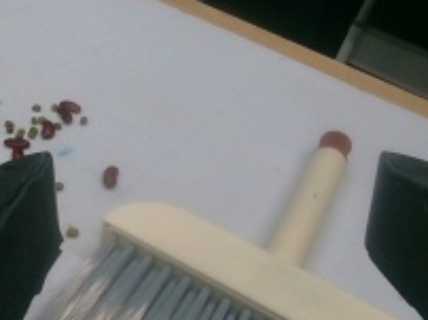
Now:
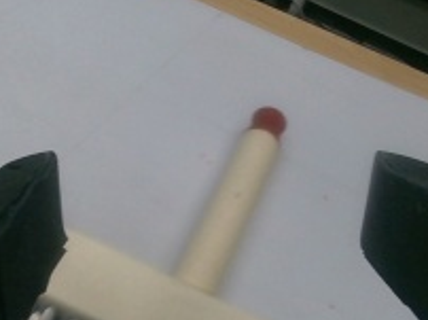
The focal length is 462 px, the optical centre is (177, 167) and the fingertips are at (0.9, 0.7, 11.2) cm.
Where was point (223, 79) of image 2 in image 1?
[291, 108]
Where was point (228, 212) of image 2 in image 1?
[308, 209]
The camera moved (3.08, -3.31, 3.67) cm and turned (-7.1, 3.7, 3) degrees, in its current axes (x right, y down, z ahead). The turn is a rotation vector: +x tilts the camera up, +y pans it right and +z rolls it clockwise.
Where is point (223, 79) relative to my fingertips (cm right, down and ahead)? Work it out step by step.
In image 1: (291, 108)
Lens distortion: small
Corrected for the turn = (291, 108) rotated by (7.1, -3.7, -3) degrees = (257, 45)
Parallax in x = 257 - 223 = 34 px
Pixels from centre = 257 - 177 = 80 px
Depth = (focal length * move right - pixels from centre * move ahead) / parallax = (462 * 3.08 - 80 * 3.67) / 34 = (1422.96 - 293.6) / 34 = 1129.36 / 34 = 33.2 cm
Right of the camera = (x - centre x) * depth / focal length = (223 - 177) * 33.2 / 462 = 3.3 cm
Down from the camera = (y - centre y) * depth / focal length = (79 - 167) * 33.2 / 462 = -6.3 cm
From the fingertips = (right, down, depth) - fingertips = (3.3, -6.3, 33.2) - (0.9, 0.7, 11.2) = (2.4, -7.0, 22.0) cm
If I closed now, would that point be between the fingertips? no
